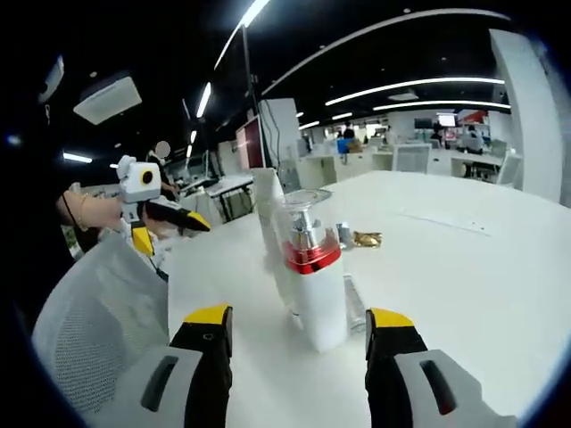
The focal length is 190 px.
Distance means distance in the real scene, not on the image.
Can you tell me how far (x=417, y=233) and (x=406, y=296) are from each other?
0.638 feet

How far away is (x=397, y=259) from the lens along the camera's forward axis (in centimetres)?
29.0

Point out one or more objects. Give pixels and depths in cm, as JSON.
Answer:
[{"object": "pump bottle", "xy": [314, 281], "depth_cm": 12.7}]

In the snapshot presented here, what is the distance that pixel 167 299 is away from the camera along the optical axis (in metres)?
0.30

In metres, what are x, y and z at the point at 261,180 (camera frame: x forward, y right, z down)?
(0.155, -0.030, -0.035)

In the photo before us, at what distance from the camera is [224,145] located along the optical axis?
4860mm

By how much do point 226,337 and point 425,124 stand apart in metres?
6.08

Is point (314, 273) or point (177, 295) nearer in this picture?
point (314, 273)

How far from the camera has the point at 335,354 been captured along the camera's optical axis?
16.4 cm

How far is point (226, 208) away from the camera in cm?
171.2

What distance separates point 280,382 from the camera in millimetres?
141

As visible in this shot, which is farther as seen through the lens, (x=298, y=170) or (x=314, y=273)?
(x=298, y=170)

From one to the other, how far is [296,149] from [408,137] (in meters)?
3.33

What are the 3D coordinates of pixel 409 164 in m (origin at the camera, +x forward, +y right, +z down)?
(1.532, 1.084, -0.555)

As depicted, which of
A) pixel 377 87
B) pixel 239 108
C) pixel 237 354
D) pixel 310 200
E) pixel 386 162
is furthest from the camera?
pixel 377 87

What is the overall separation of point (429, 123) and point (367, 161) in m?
3.60

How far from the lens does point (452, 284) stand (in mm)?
194

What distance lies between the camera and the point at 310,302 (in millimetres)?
135
